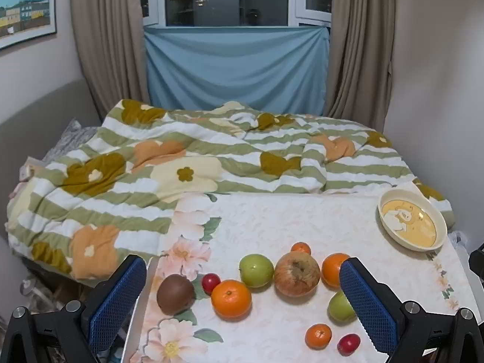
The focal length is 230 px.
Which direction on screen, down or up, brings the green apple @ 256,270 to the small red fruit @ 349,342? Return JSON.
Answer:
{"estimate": "down"}
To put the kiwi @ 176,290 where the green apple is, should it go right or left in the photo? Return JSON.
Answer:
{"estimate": "right"}
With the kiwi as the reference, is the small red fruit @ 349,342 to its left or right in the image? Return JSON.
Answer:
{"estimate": "right"}
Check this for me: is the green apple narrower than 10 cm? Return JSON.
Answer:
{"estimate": true}
